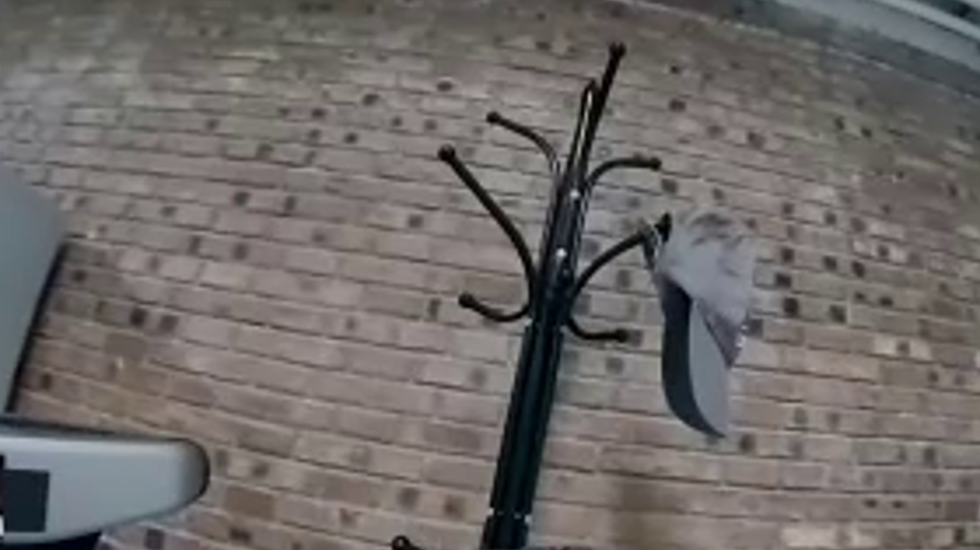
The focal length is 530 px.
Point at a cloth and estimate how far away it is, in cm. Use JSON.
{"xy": [708, 267], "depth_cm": 55.7}
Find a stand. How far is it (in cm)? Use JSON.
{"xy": [551, 278], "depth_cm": 70.5}
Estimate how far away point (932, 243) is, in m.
1.20
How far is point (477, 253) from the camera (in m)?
1.05
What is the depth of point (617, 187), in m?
1.14
